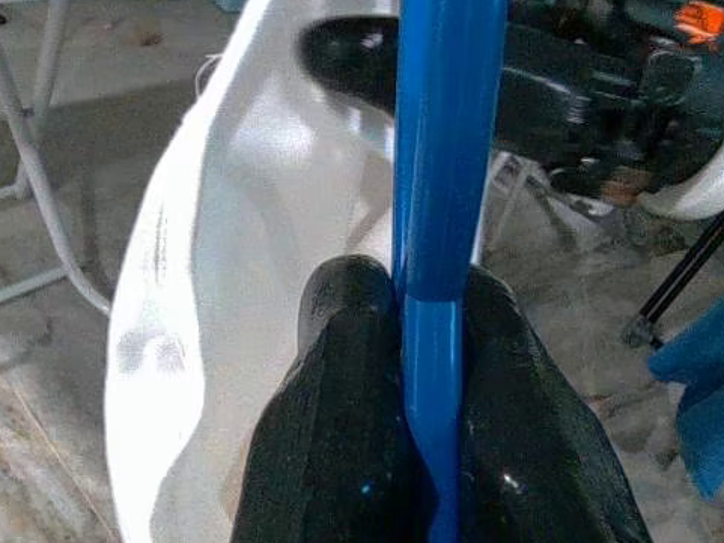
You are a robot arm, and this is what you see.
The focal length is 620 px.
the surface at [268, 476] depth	63 millimeters
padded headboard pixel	padded headboard not found
